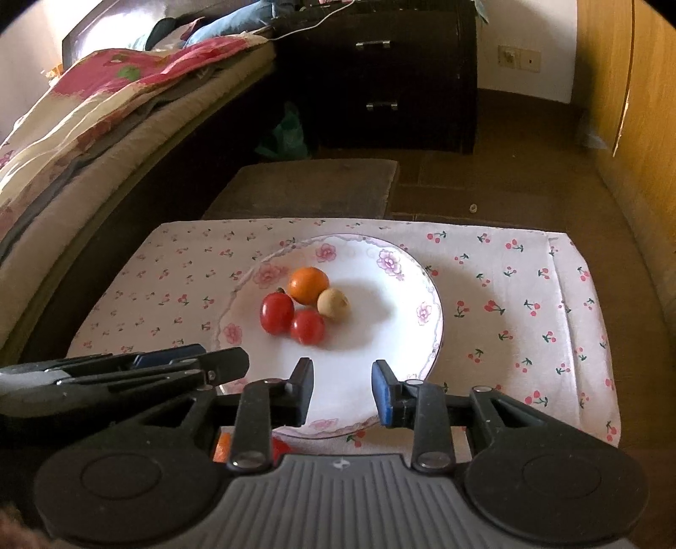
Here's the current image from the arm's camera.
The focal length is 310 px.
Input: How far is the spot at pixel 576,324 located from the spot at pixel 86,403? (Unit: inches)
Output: About 12.8 in
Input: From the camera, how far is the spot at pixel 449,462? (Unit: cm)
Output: About 5.5 cm
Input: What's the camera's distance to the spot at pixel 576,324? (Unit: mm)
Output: About 221 mm
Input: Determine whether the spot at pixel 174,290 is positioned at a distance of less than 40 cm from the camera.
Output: Yep
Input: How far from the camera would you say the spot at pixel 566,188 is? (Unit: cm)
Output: About 72.5 cm
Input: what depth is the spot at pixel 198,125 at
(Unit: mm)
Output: About 541 mm
